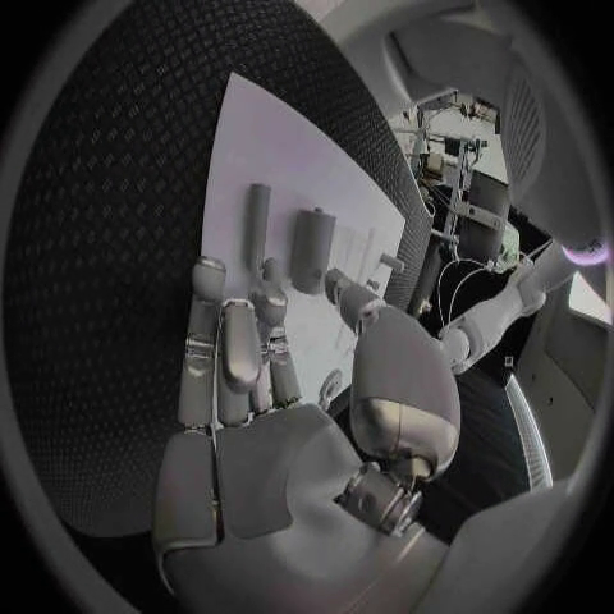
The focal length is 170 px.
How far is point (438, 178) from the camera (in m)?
0.980
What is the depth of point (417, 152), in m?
0.969
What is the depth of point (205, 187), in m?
0.096
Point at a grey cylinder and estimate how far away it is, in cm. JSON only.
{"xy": [314, 229], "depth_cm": 13.7}
